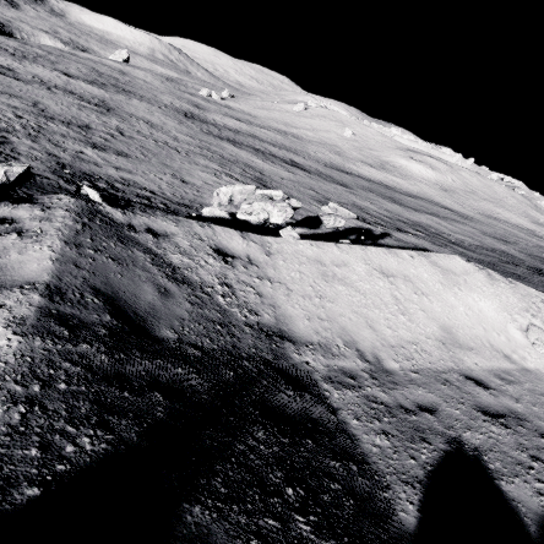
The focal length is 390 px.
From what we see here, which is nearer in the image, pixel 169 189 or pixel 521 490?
pixel 521 490

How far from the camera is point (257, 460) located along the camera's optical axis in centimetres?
400

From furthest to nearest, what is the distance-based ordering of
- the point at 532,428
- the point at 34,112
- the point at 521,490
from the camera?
the point at 34,112
the point at 532,428
the point at 521,490

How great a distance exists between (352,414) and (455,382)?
281 centimetres

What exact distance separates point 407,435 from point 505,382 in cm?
364

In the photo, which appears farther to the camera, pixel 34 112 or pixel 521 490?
pixel 34 112

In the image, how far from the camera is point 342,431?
5.14m

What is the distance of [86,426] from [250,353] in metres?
2.80

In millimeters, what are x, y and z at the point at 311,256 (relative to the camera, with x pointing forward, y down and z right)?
(9297, -361, 991)

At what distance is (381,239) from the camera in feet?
115

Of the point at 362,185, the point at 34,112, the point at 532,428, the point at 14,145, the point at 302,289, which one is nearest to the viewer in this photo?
the point at 532,428

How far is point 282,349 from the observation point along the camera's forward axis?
259 inches

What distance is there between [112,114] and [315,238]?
117 ft

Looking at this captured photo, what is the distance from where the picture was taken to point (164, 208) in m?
24.7

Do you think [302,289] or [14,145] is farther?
[14,145]

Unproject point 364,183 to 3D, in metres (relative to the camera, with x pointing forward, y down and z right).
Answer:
(69.90, -16.08, 17.03)

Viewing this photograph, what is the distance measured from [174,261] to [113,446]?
429 cm

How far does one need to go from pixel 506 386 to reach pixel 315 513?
5790 mm

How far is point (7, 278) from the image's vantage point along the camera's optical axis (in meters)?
5.31

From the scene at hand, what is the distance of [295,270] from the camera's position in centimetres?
865

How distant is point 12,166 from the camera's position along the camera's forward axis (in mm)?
8445

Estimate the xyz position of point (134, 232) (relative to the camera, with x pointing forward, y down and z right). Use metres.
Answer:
(7.65, -0.73, -2.49)

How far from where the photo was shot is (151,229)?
7.91 meters
